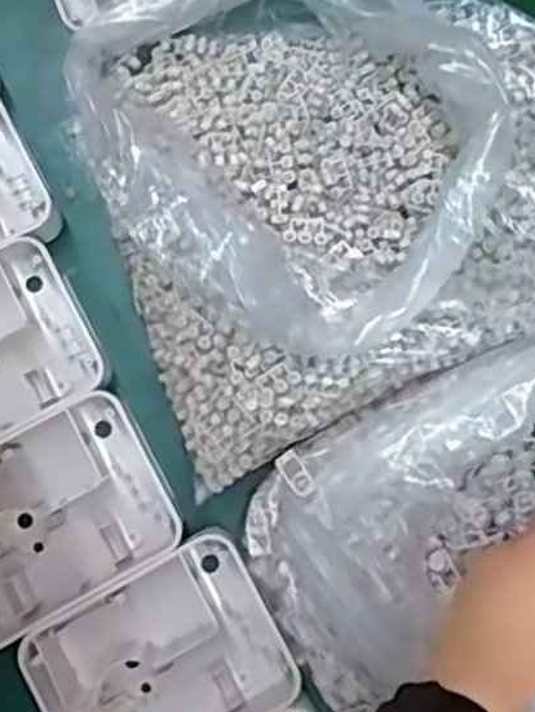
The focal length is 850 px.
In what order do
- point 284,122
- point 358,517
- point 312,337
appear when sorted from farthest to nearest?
point 284,122 > point 358,517 > point 312,337

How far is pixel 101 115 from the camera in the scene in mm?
452

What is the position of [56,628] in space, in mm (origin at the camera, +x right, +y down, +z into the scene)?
(-115, 147, 472)

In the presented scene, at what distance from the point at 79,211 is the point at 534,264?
10.64 inches

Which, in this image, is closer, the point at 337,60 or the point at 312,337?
the point at 312,337

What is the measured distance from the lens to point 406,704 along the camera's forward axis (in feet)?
1.258

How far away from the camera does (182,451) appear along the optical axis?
1.635 ft

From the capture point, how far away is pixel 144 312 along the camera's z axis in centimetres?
49.2

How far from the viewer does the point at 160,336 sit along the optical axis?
0.487m

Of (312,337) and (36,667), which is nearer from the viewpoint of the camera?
(312,337)

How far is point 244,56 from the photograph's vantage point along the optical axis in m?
0.504

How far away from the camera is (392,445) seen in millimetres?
436

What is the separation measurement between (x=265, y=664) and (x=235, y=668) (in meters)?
0.017

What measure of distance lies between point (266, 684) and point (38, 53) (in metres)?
0.415

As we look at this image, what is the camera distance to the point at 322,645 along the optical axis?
0.469 m

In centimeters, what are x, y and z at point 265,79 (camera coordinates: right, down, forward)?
(-0.1, -16.7, 50.1)

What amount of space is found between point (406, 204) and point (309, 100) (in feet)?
0.286

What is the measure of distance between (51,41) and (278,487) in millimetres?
322

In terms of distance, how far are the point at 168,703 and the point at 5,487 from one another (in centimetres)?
15.2

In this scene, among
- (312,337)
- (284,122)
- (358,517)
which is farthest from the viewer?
(284,122)

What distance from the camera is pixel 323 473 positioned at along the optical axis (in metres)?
0.444

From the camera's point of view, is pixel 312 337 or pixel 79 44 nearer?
pixel 312 337

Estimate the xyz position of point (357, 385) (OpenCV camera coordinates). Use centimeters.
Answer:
(4.9, 1.6, 46.3)
